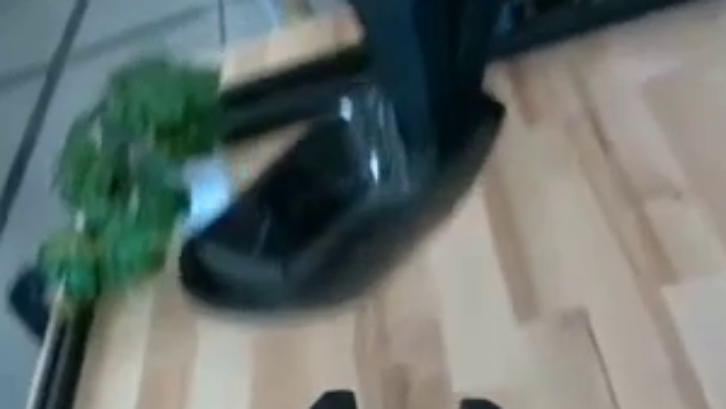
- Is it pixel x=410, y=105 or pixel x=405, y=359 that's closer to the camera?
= pixel x=410, y=105
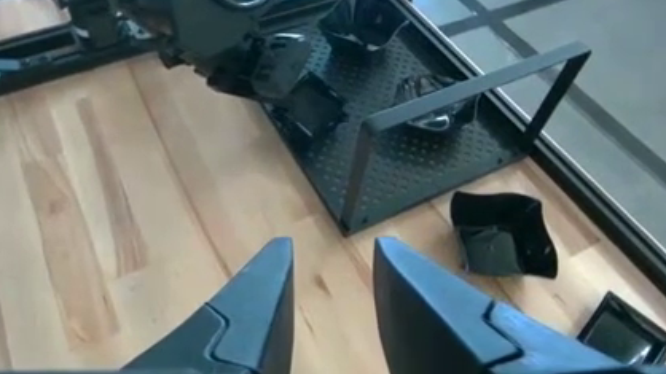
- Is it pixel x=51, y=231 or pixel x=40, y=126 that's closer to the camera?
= pixel x=51, y=231
